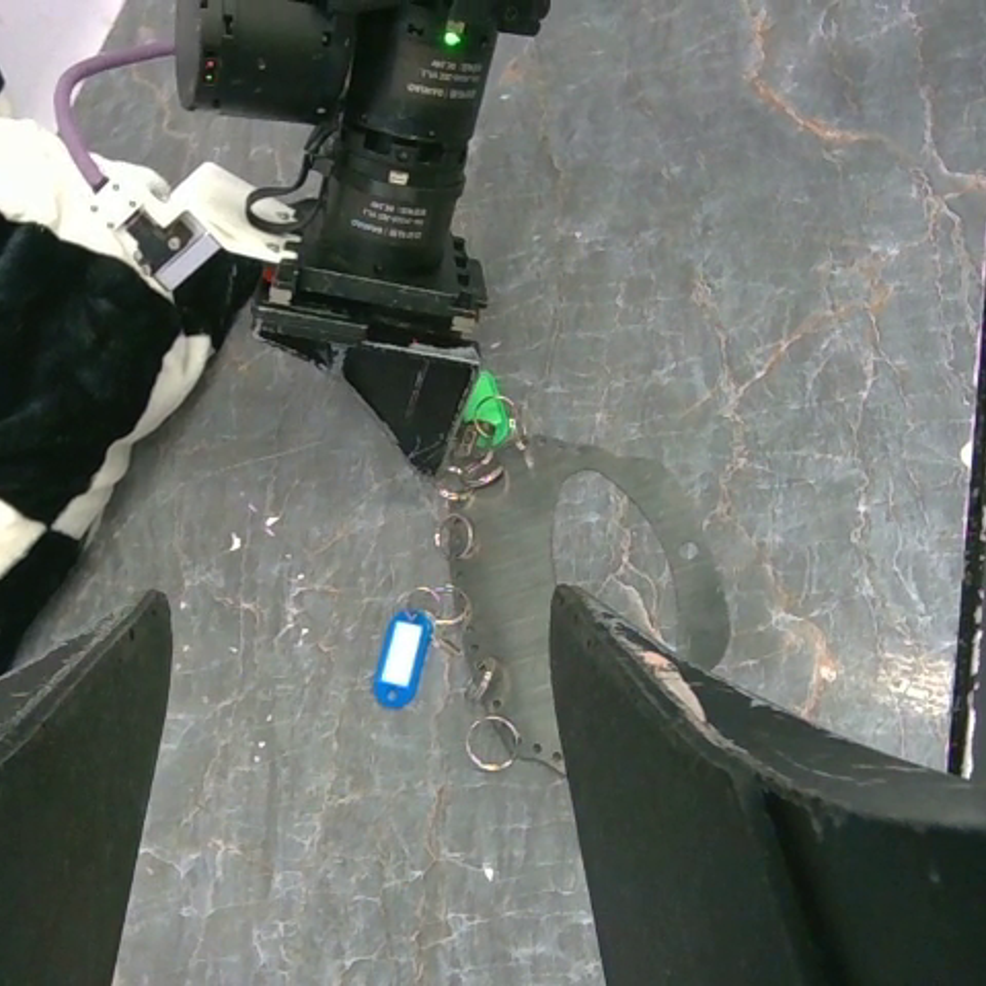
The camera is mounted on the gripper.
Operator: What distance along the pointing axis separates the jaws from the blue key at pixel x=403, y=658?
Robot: Approx. 133 mm.
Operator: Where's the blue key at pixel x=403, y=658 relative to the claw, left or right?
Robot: Right.
